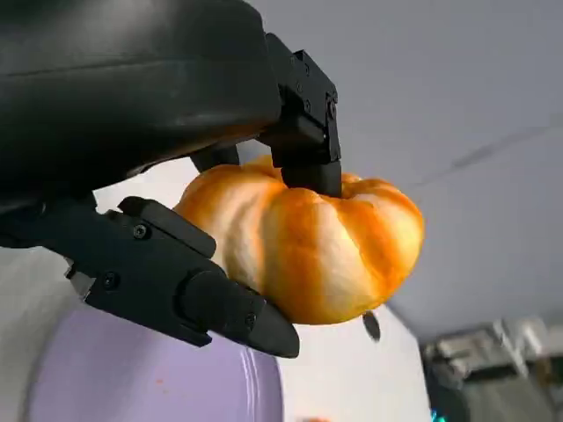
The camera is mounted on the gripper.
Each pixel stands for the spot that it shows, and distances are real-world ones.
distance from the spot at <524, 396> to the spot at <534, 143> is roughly 136.2 cm
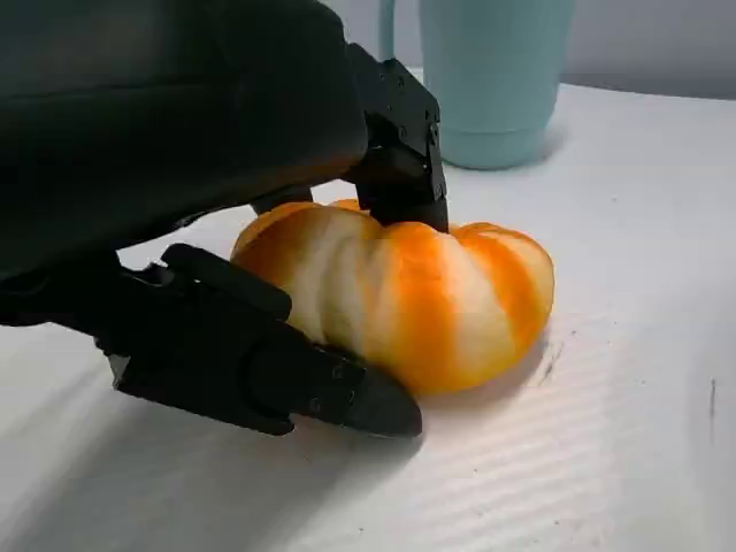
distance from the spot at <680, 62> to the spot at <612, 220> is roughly 21.8 cm
